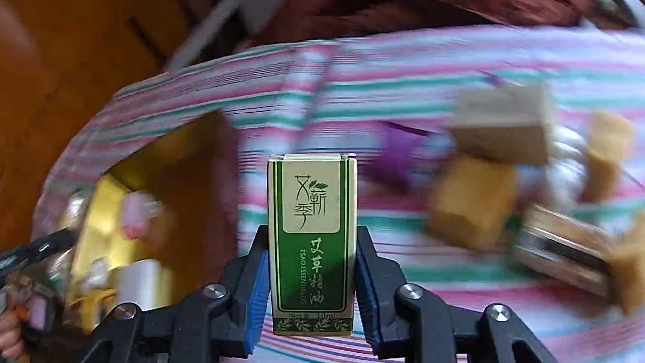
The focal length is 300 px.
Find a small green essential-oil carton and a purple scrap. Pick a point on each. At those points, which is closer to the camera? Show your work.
Small green essential-oil carton: pixel (312, 243), depth ≈ 10.2 cm
Purple scrap: pixel (394, 155), depth ≈ 26.2 cm
Depths: 10.2 < 26.2
Closer: small green essential-oil carton
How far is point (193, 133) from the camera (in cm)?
39.5
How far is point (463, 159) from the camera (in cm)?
22.3
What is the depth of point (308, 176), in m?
0.103
